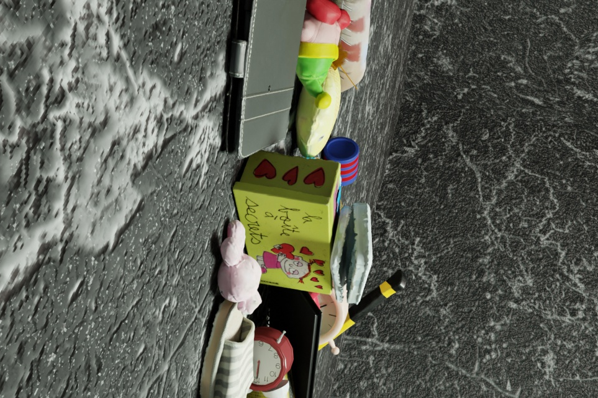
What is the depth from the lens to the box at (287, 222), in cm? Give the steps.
Edges: (287, 155), (287, 287)
Physical size across the view: about 17.7 cm
Apparent size = 287 - 155 = 132 px
Focal length: about 570 px
Depth = focal length * physical size / apparent size = 570 * 17.7 / 132 = 76.4 cm
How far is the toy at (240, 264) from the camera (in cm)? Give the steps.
Edges: (239, 221), (239, 310)
Physical size across the view: about 10.7 cm
Apparent size = 310 - 221 = 89 px
Depth = focal length * physical size / apparent size = 570 * 10.7 / 89 = 68.5 cm
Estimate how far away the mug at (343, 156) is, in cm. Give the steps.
Edges: (342, 137), (342, 185)
Physical size across the view: about 10.6 cm
Apparent size = 185 - 137 = 48 px
Depth = focal length * physical size / apparent size = 570 * 10.6 / 48 = 125.9 cm
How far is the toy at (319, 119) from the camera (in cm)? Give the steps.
Edges: (333, 65), (314, 157)
Physical size across the view: about 15.1 cm
Apparent size = sqrt((333 - 314)^2 + (157 - 65)^2) = 94 px
Depth = focal length * physical size / apparent size = 570 * 15.1 / 94 = 91.6 cm
